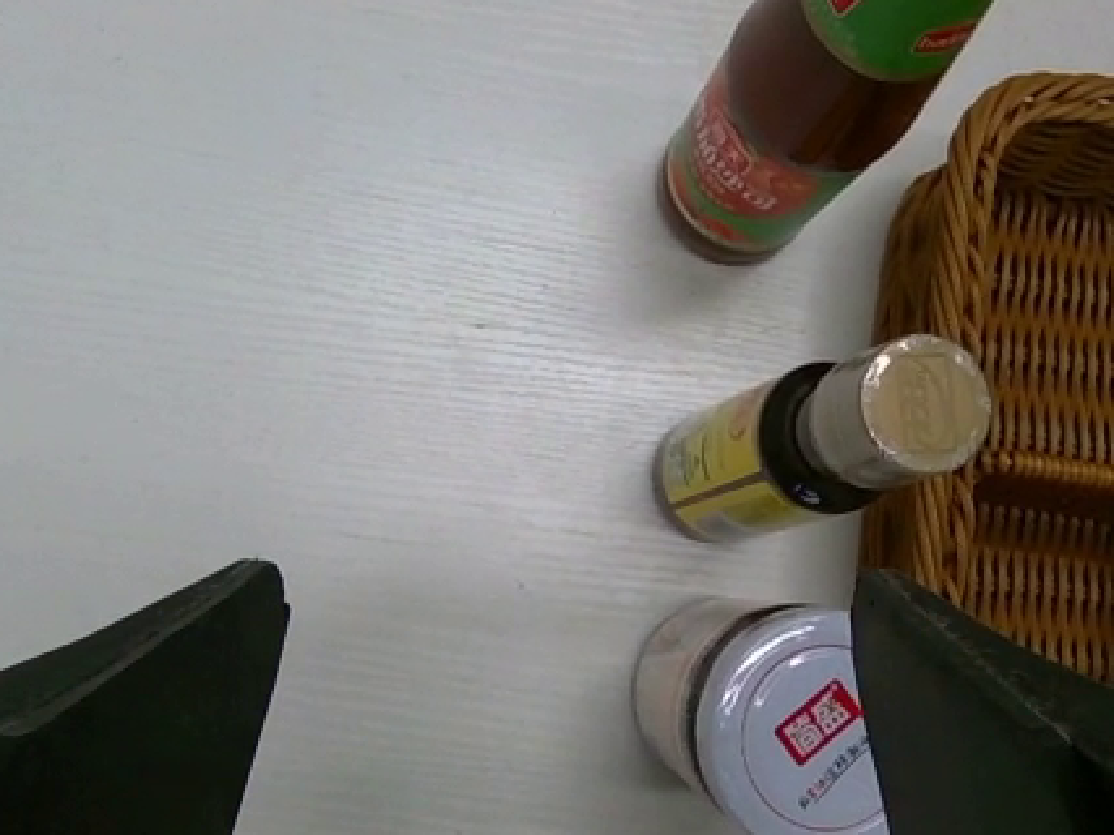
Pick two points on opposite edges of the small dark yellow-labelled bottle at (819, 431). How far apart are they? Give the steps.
True span ≈ 3.5 cm
Edge pixels: (802, 366), (842, 512)
Span in pixels = √((842 − 802)² + (512 − 366)²) = 151 px
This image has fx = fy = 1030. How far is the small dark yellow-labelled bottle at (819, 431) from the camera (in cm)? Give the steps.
Depth = focal length × true span / span in pixels = 1030 × 3.5 / 151 = 23.9 cm
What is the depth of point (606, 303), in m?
0.345
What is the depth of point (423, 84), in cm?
34.2
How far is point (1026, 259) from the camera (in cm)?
36.4
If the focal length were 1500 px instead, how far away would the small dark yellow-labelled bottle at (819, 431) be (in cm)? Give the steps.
Depth = focal length × true span / span in pixels = 1500 × 3.5 / 151 = 34.8 cm
